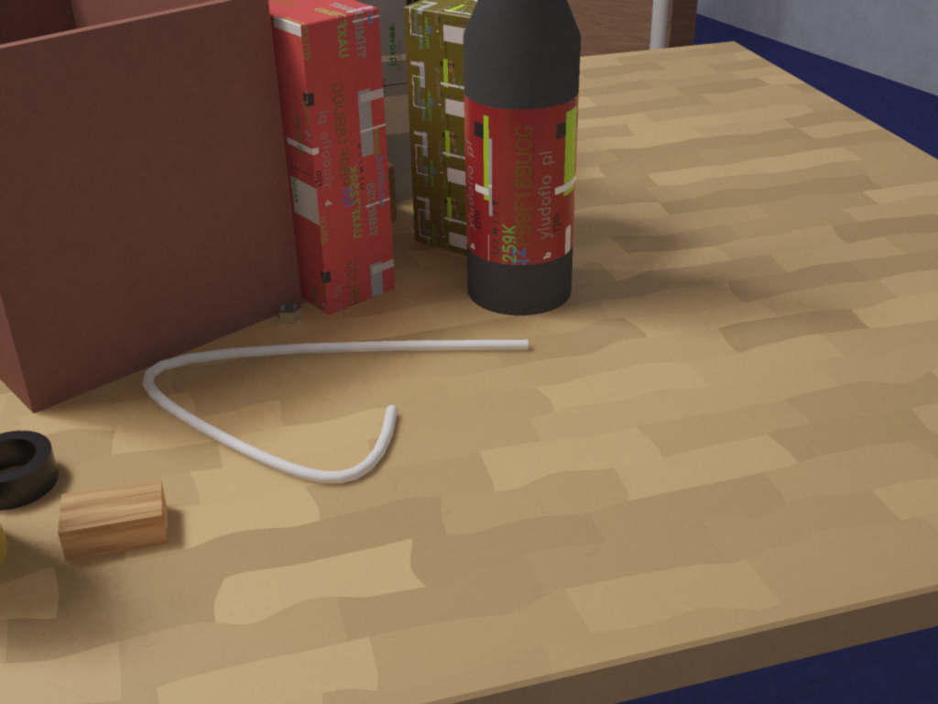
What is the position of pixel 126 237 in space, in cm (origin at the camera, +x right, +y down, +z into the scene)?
(-21.1, -7.0, 67.1)

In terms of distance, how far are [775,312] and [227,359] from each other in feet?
1.246

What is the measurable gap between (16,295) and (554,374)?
0.330 meters

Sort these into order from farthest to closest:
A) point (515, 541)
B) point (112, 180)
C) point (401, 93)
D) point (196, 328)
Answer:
point (401, 93)
point (196, 328)
point (112, 180)
point (515, 541)

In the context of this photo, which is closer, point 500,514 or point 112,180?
point 500,514

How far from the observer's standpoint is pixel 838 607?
525mm

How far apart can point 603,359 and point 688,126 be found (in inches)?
17.73

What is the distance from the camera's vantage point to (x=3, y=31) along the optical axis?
85.8 centimetres

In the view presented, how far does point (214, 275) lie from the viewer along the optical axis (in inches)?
28.56

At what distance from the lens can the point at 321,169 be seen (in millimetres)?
717

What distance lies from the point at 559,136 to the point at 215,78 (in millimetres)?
219

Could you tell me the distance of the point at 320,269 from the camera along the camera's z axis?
2.483 ft

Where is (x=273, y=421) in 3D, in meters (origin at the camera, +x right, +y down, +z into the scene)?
(-0.119, 0.042, 0.664)

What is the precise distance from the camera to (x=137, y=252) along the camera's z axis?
0.680 m

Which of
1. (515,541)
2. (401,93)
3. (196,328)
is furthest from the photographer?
(401,93)

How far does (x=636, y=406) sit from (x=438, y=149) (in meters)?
0.266

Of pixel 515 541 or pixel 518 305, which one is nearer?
pixel 515 541

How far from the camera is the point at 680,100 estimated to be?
1.147 metres

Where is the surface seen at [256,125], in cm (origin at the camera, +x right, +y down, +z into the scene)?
(-13.7, -14.6, 70.2)

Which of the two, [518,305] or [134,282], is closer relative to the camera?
[134,282]

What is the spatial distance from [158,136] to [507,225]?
0.231 metres

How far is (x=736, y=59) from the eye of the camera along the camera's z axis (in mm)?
1266

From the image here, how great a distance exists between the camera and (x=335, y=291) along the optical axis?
0.767 m
